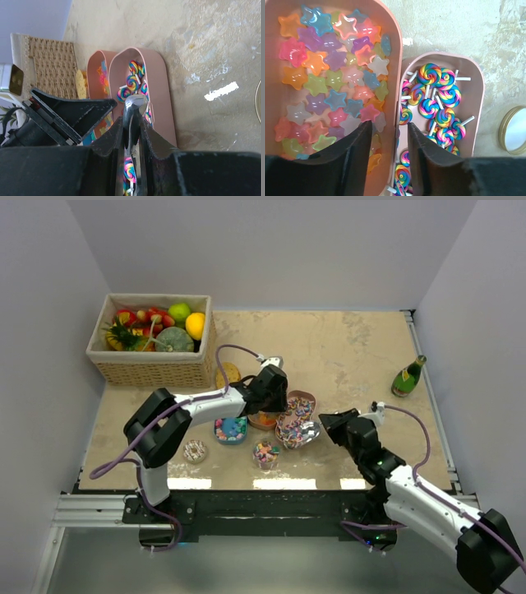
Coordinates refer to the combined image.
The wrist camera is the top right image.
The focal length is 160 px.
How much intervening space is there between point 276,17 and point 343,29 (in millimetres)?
47

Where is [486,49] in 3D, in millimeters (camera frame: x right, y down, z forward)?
(124, -70, 221)

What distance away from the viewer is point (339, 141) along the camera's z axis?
9.4 cm

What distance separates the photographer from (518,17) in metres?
0.23

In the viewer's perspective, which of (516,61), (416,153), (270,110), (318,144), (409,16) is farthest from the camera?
(516,61)

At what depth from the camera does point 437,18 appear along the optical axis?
188 millimetres

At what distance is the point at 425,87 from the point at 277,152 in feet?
0.50

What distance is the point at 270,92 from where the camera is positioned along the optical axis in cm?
11.9

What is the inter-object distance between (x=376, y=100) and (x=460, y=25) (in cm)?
14.3

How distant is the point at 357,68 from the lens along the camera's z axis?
15.4cm

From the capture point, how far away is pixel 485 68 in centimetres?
22.6

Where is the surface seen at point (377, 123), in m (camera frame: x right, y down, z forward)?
(-0.022, 0.026, 0.168)

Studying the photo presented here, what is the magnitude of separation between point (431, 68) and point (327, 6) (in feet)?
0.36

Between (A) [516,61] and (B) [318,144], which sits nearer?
(B) [318,144]

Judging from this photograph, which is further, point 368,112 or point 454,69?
point 454,69

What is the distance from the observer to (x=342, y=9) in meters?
0.14

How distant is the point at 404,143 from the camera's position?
0.642 ft
